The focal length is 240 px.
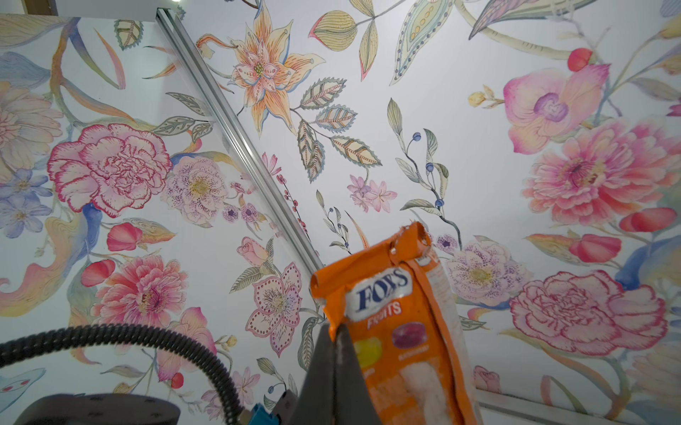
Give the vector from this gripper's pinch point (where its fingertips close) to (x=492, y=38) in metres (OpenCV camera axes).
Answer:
(0.182, -0.222, 0.173)

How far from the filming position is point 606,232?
28.3cm

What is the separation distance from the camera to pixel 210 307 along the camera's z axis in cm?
45.0

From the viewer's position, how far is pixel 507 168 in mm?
311

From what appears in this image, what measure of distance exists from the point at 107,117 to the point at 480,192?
24.67 inches

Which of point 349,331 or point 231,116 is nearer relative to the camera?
point 349,331

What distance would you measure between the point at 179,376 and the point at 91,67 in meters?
0.53

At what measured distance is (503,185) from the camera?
321mm

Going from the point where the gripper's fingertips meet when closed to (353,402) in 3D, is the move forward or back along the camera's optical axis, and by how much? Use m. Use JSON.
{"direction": "back", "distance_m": 0.036}

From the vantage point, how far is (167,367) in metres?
0.39

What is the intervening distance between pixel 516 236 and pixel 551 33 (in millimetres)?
231

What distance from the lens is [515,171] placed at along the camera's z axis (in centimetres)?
30.7

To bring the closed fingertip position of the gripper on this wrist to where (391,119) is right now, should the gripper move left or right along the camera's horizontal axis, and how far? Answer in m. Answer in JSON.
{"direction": "right", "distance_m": 0.094}

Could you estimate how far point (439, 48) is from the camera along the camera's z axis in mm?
297

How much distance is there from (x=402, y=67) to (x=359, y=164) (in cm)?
15.7

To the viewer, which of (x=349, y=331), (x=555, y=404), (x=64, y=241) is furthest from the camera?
(x=555, y=404)

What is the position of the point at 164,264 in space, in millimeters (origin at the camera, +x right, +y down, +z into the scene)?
(-294, 105, 421)

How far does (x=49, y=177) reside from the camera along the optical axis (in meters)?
0.36

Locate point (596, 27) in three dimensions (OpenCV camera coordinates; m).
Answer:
(0.251, -0.153, 0.225)

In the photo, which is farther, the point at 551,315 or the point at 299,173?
the point at 299,173

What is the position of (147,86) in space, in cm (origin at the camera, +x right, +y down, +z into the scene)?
(-36.8, -21.6, 47.6)

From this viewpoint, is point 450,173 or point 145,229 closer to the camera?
point 450,173

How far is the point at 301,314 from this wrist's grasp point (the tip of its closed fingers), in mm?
523

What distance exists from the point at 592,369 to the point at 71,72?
931 millimetres

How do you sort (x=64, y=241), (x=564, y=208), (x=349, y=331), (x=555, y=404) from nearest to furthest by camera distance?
1. (x=349, y=331)
2. (x=564, y=208)
3. (x=64, y=241)
4. (x=555, y=404)

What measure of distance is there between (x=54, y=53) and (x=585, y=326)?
908mm

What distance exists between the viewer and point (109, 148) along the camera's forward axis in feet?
1.35
